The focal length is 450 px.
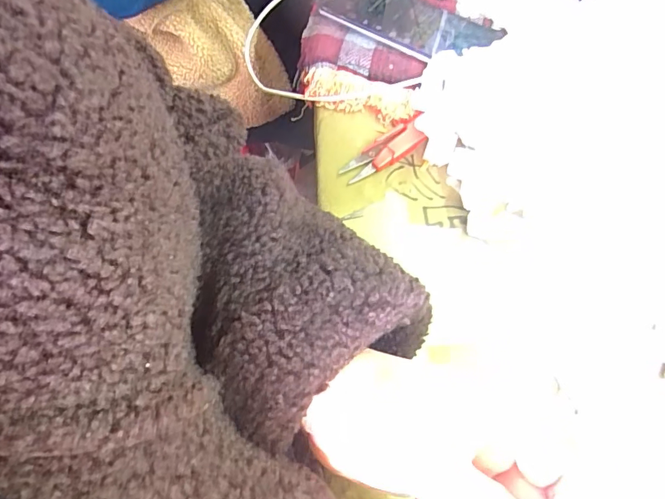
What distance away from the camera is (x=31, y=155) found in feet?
0.35

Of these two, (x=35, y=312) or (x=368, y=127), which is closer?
(x=35, y=312)

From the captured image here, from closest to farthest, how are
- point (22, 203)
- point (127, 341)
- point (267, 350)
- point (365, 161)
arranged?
point (22, 203) → point (127, 341) → point (267, 350) → point (365, 161)

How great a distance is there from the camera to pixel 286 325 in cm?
18.8

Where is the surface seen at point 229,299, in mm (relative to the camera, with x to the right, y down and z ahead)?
(-47, 23, 205)

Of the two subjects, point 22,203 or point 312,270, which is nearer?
point 22,203

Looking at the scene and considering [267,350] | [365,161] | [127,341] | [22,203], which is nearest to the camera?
[22,203]

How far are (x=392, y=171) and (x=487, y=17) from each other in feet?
0.63

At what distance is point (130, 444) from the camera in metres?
0.12

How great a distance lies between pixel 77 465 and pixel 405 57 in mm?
373

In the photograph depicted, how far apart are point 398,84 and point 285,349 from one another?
271 mm

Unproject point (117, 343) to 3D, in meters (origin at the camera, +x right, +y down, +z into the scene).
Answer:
(-0.060, 0.026, 0.125)

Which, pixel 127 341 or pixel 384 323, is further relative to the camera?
pixel 384 323

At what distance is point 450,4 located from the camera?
42.7 cm

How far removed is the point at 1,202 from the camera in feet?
0.33

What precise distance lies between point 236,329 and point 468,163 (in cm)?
24.7

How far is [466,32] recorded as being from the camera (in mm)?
404

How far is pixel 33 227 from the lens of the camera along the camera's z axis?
104 millimetres

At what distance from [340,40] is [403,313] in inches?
11.36

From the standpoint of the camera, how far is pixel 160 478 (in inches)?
5.20

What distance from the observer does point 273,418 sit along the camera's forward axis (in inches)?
7.29

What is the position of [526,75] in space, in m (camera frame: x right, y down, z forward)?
(0.169, -0.151, 0.387)
